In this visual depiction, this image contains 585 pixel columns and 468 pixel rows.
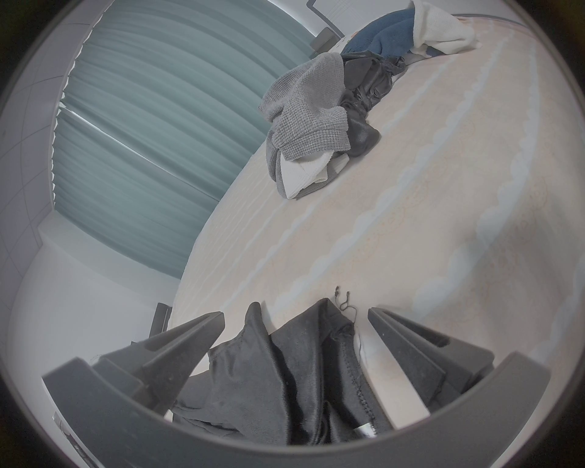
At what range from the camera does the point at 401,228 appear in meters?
0.103

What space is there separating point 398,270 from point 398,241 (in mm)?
22

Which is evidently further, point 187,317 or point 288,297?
point 187,317

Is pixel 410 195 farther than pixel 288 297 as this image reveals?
No

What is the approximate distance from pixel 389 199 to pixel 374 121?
0.149 m

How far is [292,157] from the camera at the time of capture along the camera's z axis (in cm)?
18.0

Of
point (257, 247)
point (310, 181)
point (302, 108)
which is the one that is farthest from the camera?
point (257, 247)

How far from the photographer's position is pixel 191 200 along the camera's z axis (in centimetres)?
143.4

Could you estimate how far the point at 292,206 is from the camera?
24.1cm

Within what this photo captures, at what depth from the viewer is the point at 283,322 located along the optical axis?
0.148m

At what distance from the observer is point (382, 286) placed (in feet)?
0.320

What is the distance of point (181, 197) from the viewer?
1382mm

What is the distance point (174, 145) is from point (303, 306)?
163.1cm

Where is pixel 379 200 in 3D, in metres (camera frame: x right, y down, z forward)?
(0.078, -0.030, 0.129)

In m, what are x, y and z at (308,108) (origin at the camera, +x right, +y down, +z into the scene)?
(0.017, -0.135, 0.142)

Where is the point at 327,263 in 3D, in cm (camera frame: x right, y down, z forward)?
(3.3, 2.7, 14.4)

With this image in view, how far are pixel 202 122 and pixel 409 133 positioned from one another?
4.863ft

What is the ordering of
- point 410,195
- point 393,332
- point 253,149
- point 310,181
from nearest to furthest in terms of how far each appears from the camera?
point 393,332 → point 410,195 → point 310,181 → point 253,149

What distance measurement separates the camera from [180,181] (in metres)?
1.281

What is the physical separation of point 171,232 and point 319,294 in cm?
209.2

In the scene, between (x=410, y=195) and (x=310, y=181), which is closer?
(x=410, y=195)

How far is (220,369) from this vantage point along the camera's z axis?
17.8 centimetres

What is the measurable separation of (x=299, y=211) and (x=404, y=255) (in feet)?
0.486
